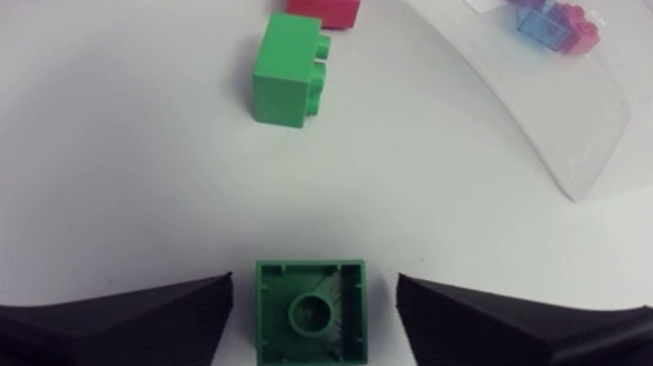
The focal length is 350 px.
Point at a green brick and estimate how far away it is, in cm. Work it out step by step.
Location: (290, 72)
Edges: (255, 65), (324, 76)
Span in the image = sqrt((324 - 255)**2 + (76 - 65)**2) = 70 px
True span ~ 2.3 cm
Distance = focal length * true span / span in the image = 350 * 2.3 / 70 = 11.5 cm
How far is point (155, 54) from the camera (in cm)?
14.2
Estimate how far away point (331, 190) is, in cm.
13.1
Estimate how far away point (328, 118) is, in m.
0.14
